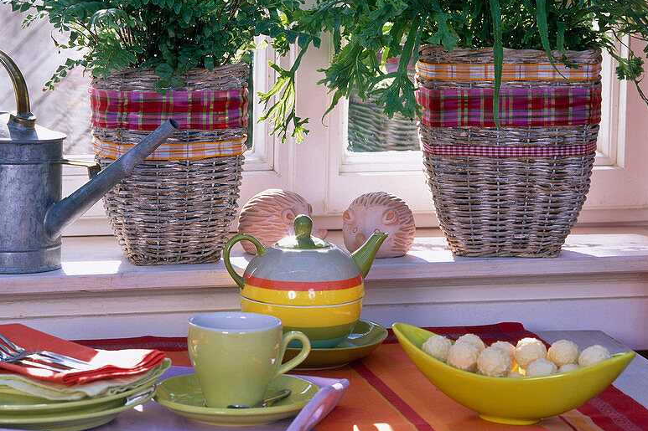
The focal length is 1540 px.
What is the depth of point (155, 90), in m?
1.696
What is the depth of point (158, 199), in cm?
170.4
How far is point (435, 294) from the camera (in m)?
1.797
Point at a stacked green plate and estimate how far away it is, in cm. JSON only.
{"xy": [18, 406], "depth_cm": 135.2}
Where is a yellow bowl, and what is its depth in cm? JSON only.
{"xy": [511, 390], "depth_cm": 140.5}
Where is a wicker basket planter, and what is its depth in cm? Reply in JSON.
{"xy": [511, 157], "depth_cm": 175.1}
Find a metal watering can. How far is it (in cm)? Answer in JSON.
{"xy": [11, 182], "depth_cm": 166.3}
